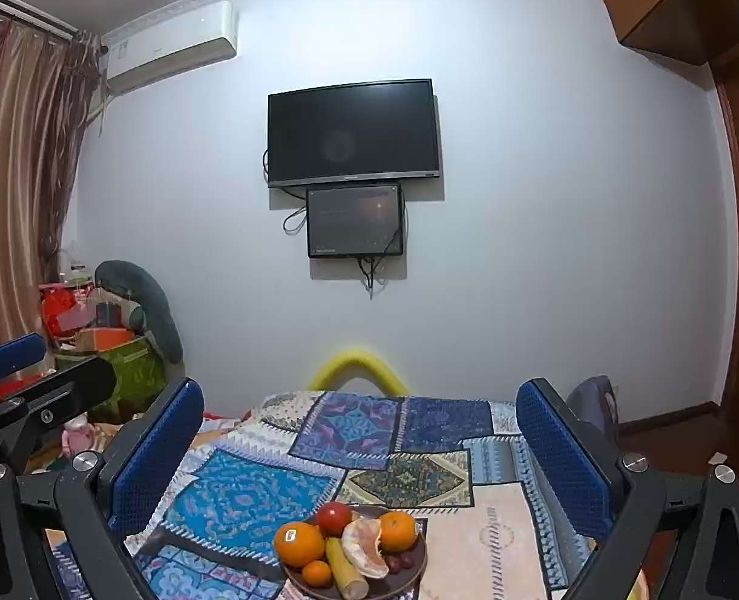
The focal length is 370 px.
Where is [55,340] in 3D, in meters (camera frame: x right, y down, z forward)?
(-1.471, 0.217, 1.300)

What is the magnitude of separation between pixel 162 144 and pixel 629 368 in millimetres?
2622

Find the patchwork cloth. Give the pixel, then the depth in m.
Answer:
(490, 544), 0.433 m

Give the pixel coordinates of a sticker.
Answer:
(290,536)

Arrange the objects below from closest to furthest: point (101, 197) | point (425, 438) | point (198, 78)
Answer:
point (425, 438) → point (198, 78) → point (101, 197)

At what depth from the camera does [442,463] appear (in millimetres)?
682

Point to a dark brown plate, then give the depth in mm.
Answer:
[410,574], 382 mm

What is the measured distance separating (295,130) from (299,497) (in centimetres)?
140.1

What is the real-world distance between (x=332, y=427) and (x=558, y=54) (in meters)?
1.823

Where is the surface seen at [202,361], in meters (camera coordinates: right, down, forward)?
(-0.827, 0.317, 1.717)

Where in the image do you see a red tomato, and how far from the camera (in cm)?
(334, 518), 44.2 cm

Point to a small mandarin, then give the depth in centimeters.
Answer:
[316,573], 36.8 centimeters

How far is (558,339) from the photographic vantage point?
1514 mm

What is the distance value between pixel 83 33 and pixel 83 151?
0.775 meters

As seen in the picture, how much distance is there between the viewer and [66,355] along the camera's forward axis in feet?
4.276

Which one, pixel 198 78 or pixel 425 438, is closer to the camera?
pixel 425 438

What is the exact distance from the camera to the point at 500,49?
4.464ft

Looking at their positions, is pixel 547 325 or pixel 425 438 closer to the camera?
pixel 425 438

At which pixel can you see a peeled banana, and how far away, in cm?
(346,568), 36.6 cm

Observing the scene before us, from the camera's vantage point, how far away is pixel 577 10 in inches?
49.54

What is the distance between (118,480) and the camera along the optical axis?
70 millimetres

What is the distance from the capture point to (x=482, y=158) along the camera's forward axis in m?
1.454

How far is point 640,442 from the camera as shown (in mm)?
1437
